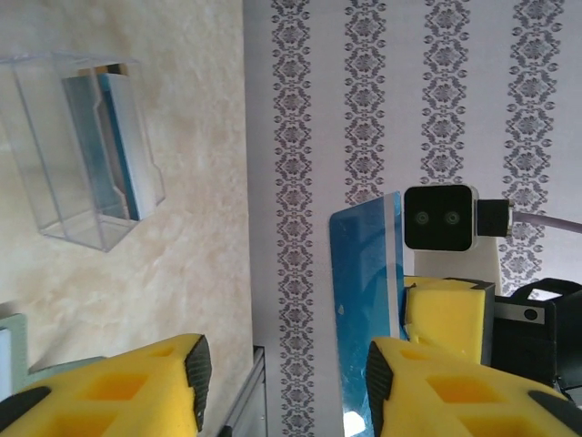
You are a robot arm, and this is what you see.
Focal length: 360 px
Q1. Is the card at pixel (364, 291) in excess of 17 cm from the lens?
A1. No.

Q2. Judging by depth only, is the surface at (48, 131) nearer to the viewer than the surface at (280, 53)?
A2. Yes.

Q3. Relative to the camera, is the surface at (435, 356) nearer than the surface at (282, 404)?
A3. Yes.

Q4. For this image, determine the depth of the surface at (422, 69).
A4. Approx. 61.4 cm.

Q5. Please determine how far apart the card at pixel (364, 291) and the surface at (266, 261) are.
A5. Approx. 59.4 cm.

